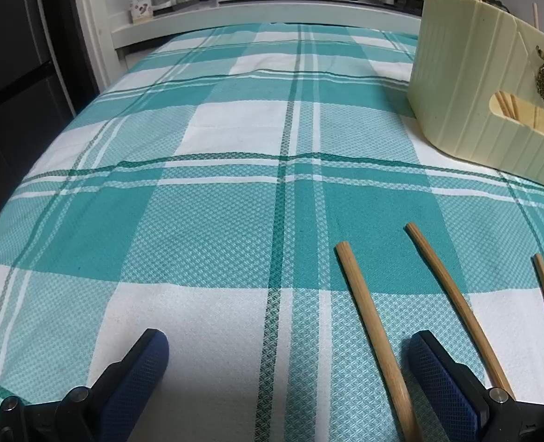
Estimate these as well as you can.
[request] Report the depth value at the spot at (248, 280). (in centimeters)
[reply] Estimated at 12.5 centimeters.
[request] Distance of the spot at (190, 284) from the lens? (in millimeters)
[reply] Depth: 125 millimeters.
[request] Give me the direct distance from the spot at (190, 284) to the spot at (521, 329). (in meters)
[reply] 0.167 meters or so.
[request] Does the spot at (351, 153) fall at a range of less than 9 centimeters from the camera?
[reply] No
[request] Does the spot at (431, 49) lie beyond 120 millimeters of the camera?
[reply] Yes
